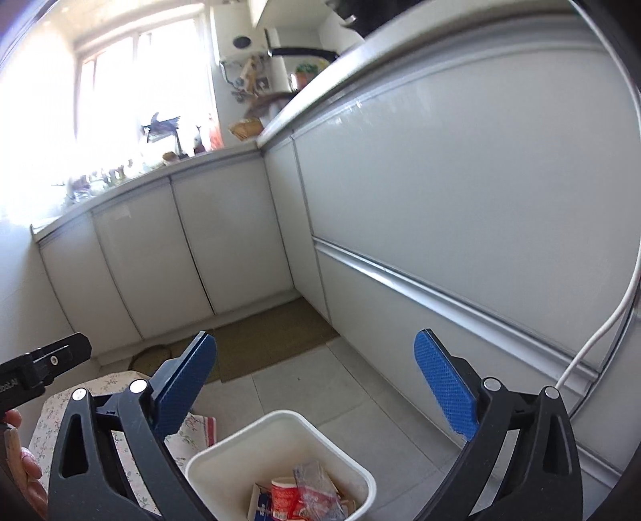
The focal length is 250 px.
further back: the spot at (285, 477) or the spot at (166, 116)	The spot at (166, 116).
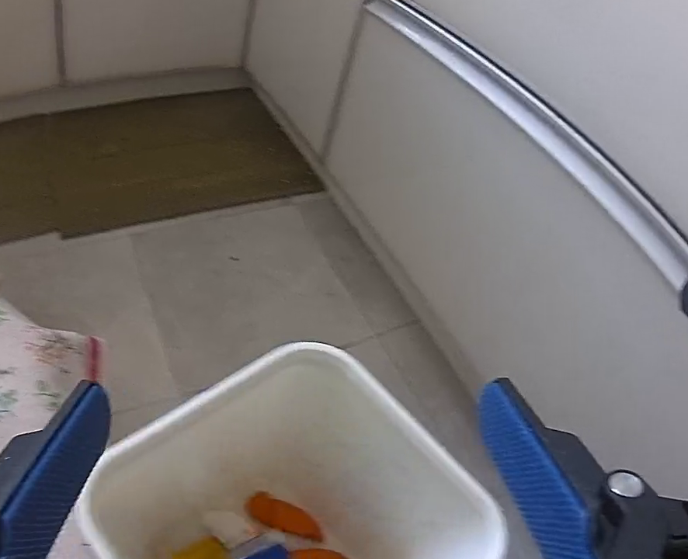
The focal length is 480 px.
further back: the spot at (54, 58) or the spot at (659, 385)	The spot at (54, 58).
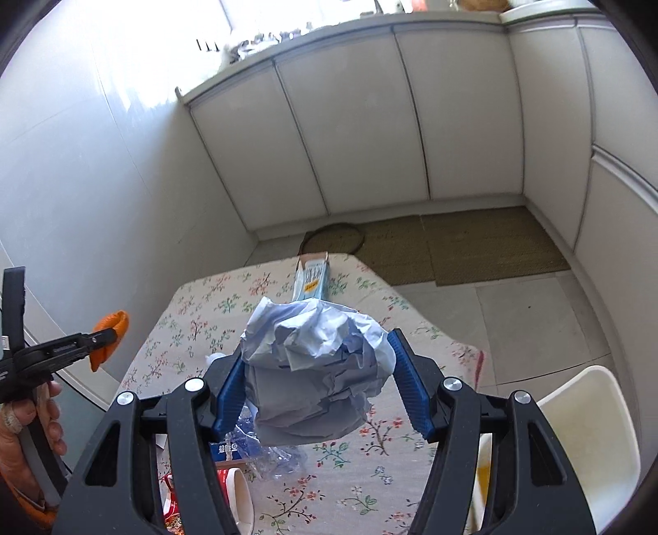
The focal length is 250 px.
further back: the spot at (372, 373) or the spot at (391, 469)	The spot at (391, 469).
